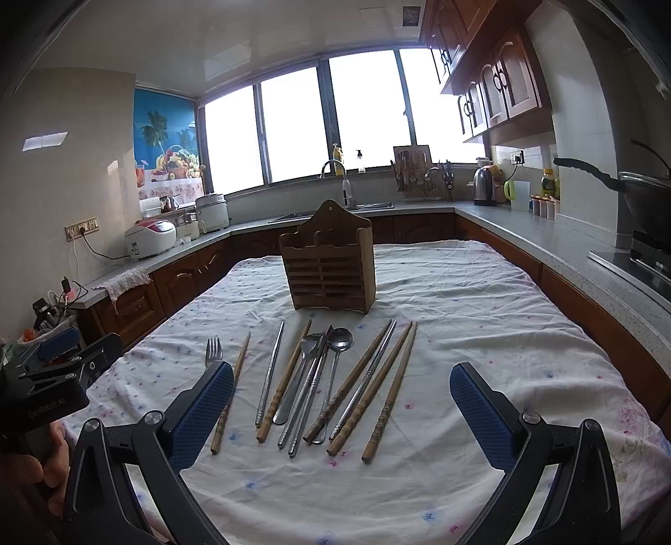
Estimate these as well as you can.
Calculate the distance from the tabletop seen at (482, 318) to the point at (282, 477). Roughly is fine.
~13 inches
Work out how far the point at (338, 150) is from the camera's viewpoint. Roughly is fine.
Close to 71 inches.
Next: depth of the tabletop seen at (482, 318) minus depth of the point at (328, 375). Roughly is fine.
Estimated 2 inches.
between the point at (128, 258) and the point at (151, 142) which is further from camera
I'd go with the point at (151, 142).
